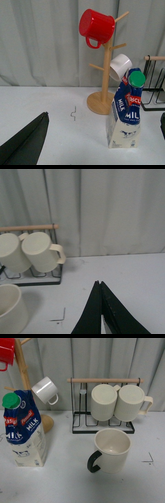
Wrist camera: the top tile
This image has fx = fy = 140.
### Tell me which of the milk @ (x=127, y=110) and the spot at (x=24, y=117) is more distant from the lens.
The spot at (x=24, y=117).

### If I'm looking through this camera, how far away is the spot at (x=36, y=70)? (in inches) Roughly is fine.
~22 in.

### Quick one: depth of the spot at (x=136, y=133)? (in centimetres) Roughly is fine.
~30 cm.

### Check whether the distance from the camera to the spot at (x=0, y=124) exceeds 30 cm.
Yes.

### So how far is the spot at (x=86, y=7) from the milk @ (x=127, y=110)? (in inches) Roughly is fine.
~13 in.

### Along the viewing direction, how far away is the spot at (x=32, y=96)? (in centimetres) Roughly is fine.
~56 cm.

